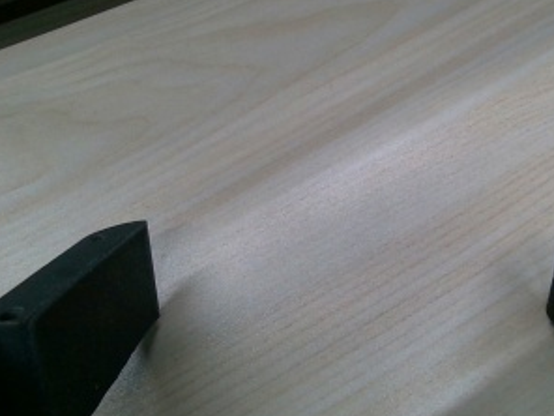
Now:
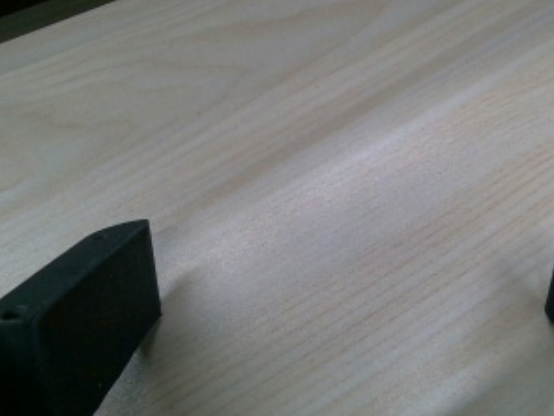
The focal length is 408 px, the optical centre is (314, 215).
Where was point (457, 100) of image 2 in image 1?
[472, 101]
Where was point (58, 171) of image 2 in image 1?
[77, 167]
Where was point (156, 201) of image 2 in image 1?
[171, 197]
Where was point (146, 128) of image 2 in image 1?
[163, 125]
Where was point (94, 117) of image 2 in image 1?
[112, 114]
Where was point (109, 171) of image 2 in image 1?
[126, 167]
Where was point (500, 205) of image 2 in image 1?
[514, 206]
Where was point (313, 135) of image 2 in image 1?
[327, 135]
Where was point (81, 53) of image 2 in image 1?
[99, 51]
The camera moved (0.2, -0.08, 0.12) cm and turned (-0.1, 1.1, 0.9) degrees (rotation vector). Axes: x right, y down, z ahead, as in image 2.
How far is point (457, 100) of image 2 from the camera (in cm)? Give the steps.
Match in image 1: (472, 101)
Lens distortion: small
Without the rotation = (472, 101) rotated by (0.1, -1.1, -0.9) degrees = (461, 99)
Disparity in x = 461 - 457 = 4 px, too small to triangulate
Depth by eye ≈ 18.1 cm
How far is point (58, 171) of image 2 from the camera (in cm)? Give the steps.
Match in image 1: (77, 167)
Lens distortion: small
Without the rotation = (77, 167) rotated by (0.1, -1.1, -0.9) degrees = (66, 170)
Disparity in x = 66 - 58 = 8 px, too small to triangulate
Depth by eye ≈ 16.4 cm
